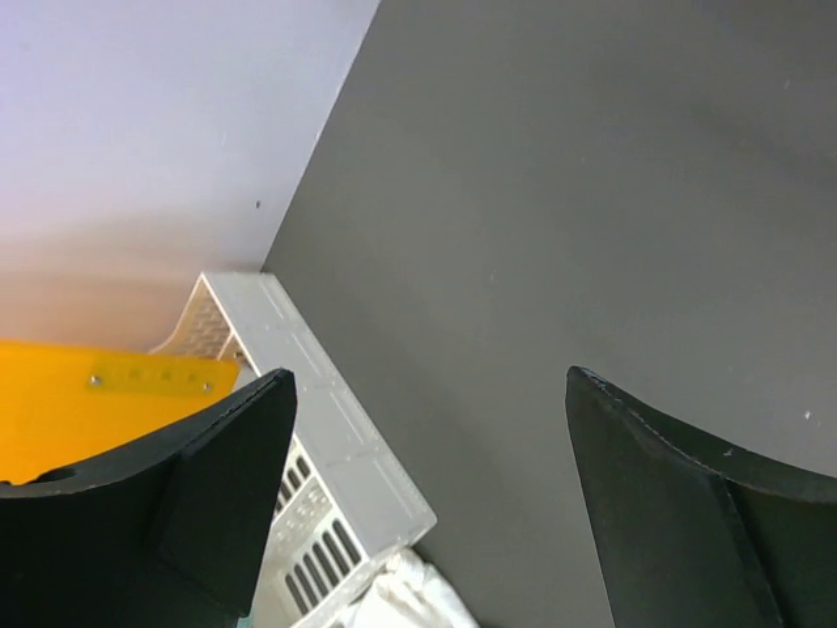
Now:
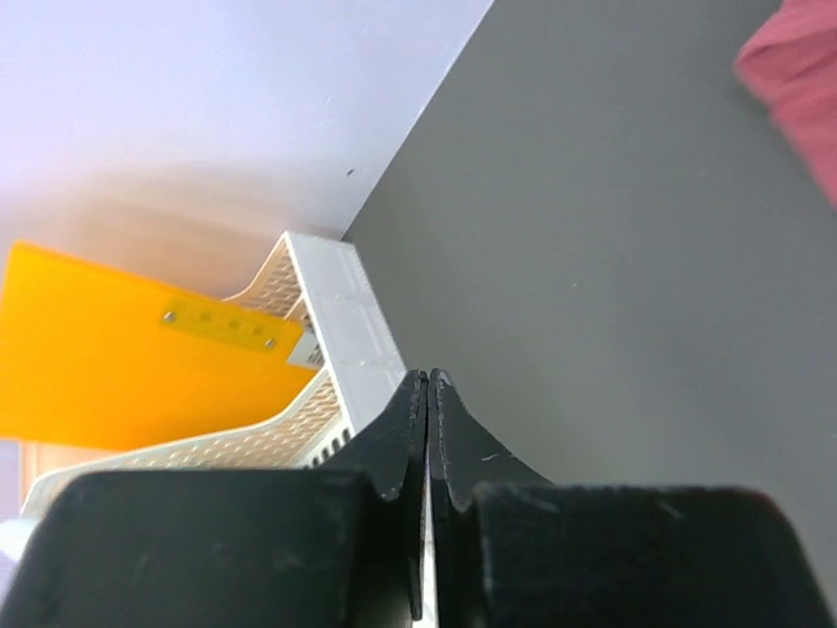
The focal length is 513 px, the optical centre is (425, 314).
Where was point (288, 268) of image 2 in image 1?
[211, 309]
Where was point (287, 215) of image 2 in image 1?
[201, 256]
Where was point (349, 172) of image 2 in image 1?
[257, 203]
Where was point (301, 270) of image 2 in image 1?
[225, 308]
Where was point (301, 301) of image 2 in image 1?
[231, 339]
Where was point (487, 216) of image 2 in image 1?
[400, 226]
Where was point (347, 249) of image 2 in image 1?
[268, 280]
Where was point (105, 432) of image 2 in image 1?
hidden
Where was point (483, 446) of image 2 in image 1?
on the gripper
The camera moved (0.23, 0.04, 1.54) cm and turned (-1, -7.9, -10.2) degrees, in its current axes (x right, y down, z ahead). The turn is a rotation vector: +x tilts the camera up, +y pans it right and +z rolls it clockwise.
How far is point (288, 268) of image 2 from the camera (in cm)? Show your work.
In image 1: (211, 309)
Lens distortion: small
Without the rotation = (211, 309) rotated by (1, 7.9, 10.2) degrees = (294, 270)
Disparity in x = 294 - 288 = 6 px, too small to triangulate
Estimated depth ≈ 56.7 cm
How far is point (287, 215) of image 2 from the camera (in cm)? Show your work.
In image 1: (201, 256)
Lens distortion: small
Without the rotation = (201, 256) rotated by (1, 7.9, 10.2) degrees = (294, 219)
Disparity in x = 294 - 287 = 7 px, too small to triangulate
Estimated depth ≈ 54.6 cm
